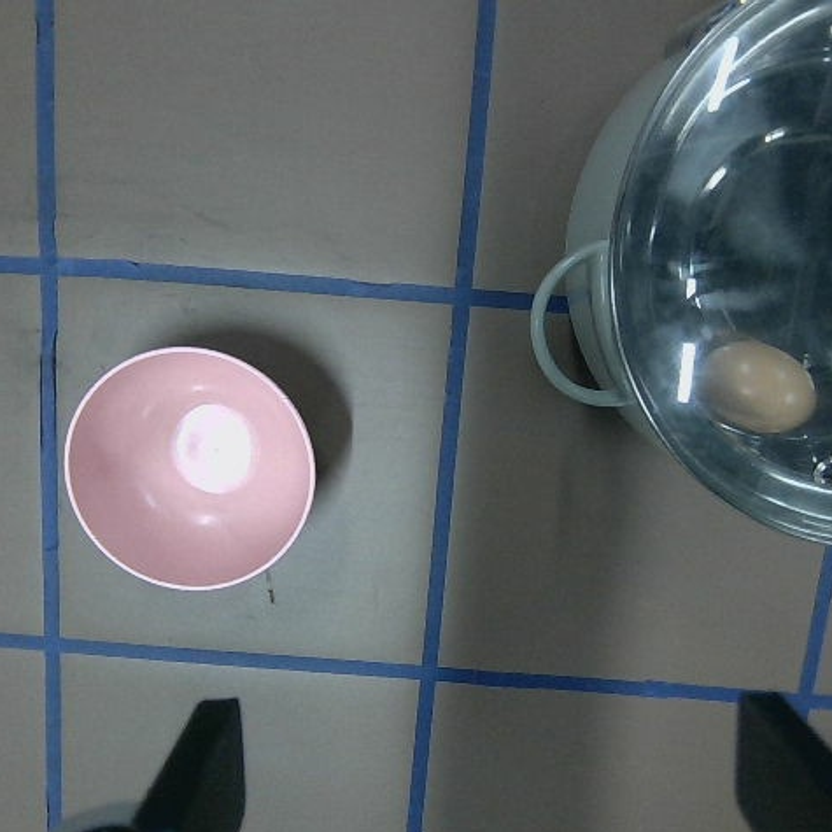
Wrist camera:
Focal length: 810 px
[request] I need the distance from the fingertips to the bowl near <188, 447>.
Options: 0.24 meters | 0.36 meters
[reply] 0.36 meters
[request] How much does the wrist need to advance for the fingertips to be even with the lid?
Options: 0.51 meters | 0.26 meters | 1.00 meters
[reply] 0.26 meters
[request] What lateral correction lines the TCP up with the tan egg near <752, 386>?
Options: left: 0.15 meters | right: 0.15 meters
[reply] right: 0.15 meters
